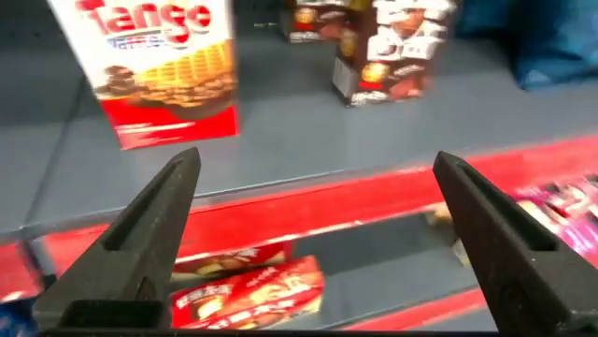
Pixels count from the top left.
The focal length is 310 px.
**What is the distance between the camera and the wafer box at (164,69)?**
Looks like 0.227m.

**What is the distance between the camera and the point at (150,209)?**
Looks like 0.091m.

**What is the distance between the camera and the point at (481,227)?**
Looks like 0.093m.

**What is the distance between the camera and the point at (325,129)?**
Looks like 0.298m.

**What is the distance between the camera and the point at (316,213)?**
Looks like 0.252m.

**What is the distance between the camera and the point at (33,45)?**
Looks like 0.374m.

